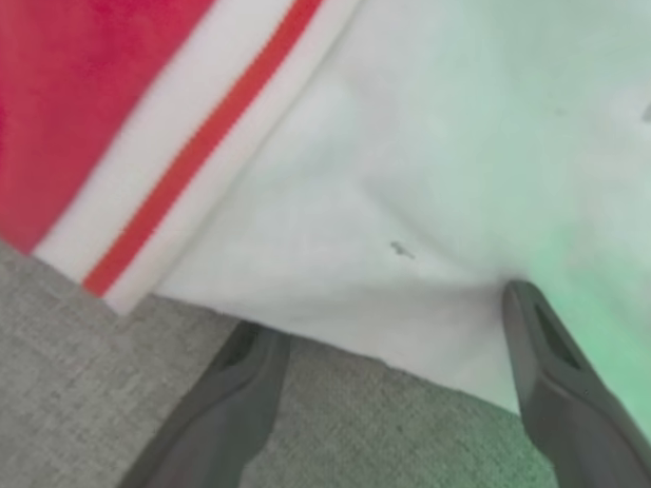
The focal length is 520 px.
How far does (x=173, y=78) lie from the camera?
0.288 feet

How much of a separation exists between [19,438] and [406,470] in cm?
7.4

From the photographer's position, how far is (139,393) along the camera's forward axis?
0.104 m

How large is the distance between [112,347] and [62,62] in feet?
0.166

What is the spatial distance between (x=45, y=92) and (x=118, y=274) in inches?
1.24

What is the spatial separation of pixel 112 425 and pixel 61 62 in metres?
0.066

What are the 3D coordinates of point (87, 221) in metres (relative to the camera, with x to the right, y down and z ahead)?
(-0.039, -0.004, 0.091)

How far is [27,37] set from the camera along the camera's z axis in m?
0.085

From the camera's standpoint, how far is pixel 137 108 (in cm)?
8.9

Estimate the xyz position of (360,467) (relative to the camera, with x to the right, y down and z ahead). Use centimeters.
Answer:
(0.7, 4.5, 10.8)

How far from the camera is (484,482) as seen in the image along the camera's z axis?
0.109 meters

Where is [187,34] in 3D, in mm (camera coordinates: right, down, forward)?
(-23, -34, 87)

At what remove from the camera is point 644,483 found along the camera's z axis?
0.205ft

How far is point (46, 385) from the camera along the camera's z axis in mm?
104

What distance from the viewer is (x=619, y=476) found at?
0.211 feet

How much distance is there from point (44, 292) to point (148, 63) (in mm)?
45

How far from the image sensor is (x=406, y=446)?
4.24 inches
